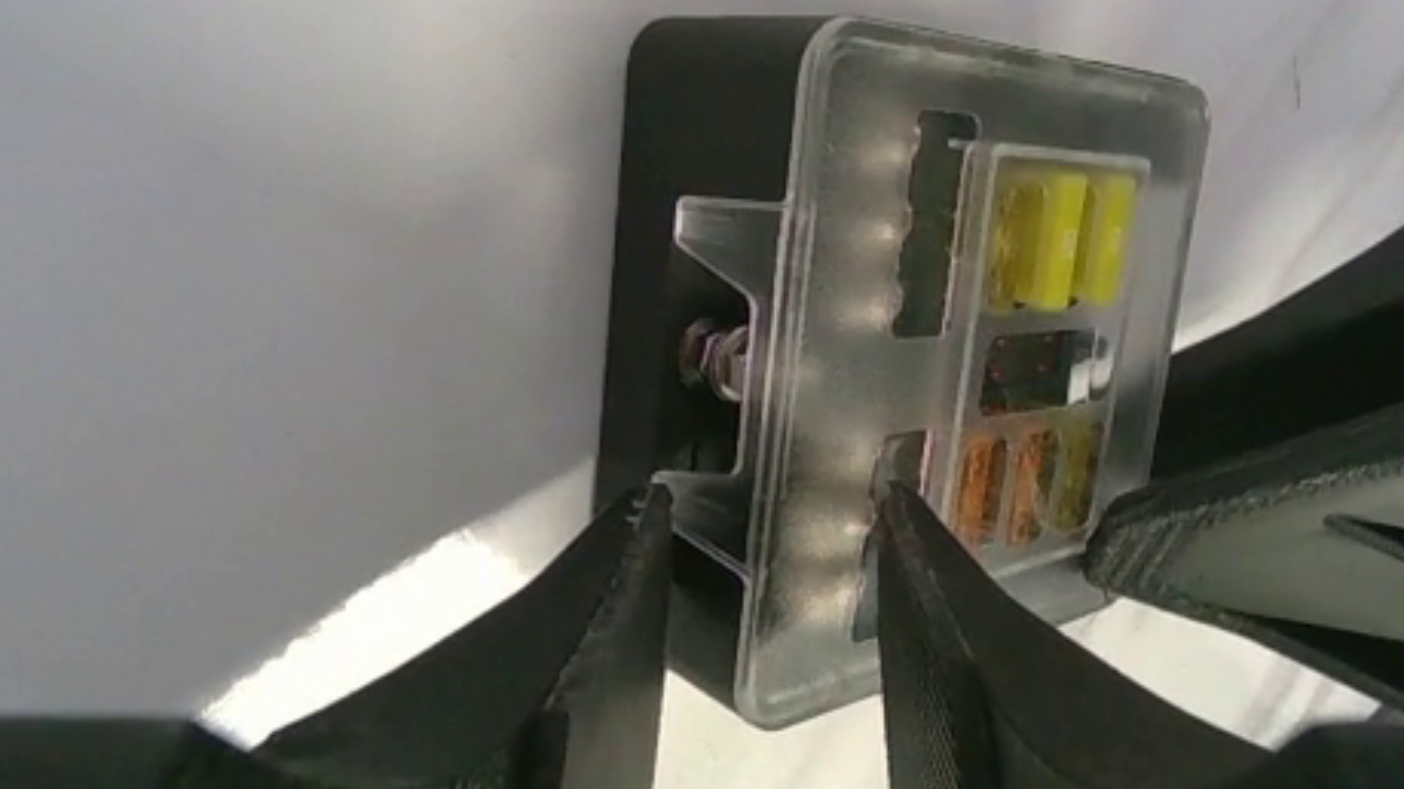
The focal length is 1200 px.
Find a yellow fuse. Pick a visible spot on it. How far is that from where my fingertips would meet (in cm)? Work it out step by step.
Where the fingertips would meet: pixel (724, 504), depth ~ 15.0 cm
Yellow fuse: pixel (1111, 203), depth ~ 17.2 cm
Ahead = object depth - fingertip depth = 17.2 - 15.0 = 2.2 cm
Right of the fingertips ~ 5.5 cm
Down from the fingertips ~ -4.0 cm
Straight-line distance = sqrt(ahead**2 + right**2 + down**2) = sqrt(2.2**2 + 5.5**2 + (-4.0)**2) = 7.1 cm
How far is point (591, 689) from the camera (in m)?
0.09
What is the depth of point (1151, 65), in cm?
23.6
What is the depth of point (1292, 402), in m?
0.20
